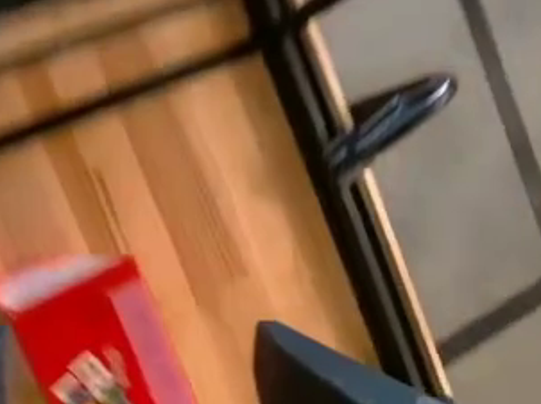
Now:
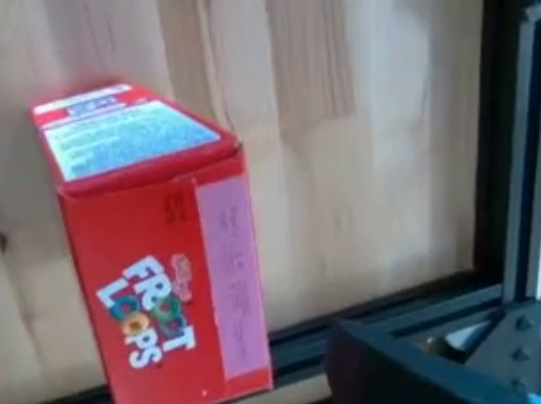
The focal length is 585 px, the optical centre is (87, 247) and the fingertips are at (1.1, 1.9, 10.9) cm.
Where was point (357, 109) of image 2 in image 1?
[248, 271]
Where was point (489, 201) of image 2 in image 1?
[373, 317]
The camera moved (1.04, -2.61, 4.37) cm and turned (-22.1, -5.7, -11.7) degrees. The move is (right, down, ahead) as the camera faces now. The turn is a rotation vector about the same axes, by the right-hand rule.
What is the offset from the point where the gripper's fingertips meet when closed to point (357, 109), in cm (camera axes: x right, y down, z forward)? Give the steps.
In image 1: (248, 271)
Lens distortion: small
Without the rotation = (248, 271) rotated by (22.1, 5.7, 11.7) degrees = (338, 78)
Shift in y = 78 − 109 = -31 px
Pixels from centre = 78 − 247 = -169 px
Depth = (focal length × move down − pixels from centre × move ahead) / shift = (585 × (-2.61) − (-169) × 4.37) / (-31) = (-1526.85 − (-738.53)) / (-31) = -788.32 / (-31) = 25.4 cm
Right of the camera ≈ 11.9 cm
Down from the camera ≈ -6.1 cm
From the fingertips = (right, down, depth) − fingertips = (11.9, -6.1, 25.4) − (1.1, 1.9, 10.9) = (10.8, -8.0, 14.5) cm
Would closing now pinch that exact spot? no
